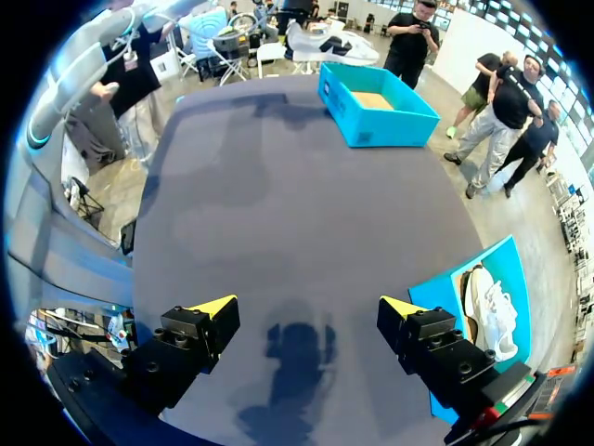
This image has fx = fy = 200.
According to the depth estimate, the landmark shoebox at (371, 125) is 45 cm from the camera.
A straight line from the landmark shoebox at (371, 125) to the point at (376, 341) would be 52 cm long.
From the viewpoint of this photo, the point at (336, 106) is 53 cm away.
